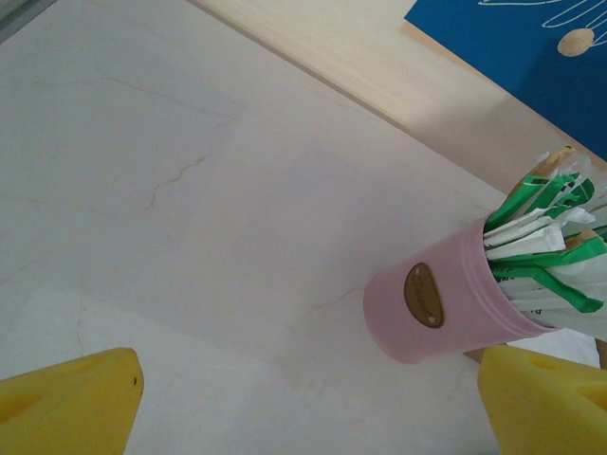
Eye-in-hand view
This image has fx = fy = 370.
Side offset from my fingertips to the small brown oval label? Use a full sentence.
Centering the tool tip on the small brown oval label calls for a sideways translation of 10.0 cm to the right.
fingertips—the pink cup distance? Use a full sentence.
The separation between the fingertips and the pink cup measures 24.1 cm.
How far forward until the jaws are level with the small brown oval label? Use a full sentence.
Along the gripper's pointing direction, the small brown oval label lies ahead of the fingertips by 19.7 cm.
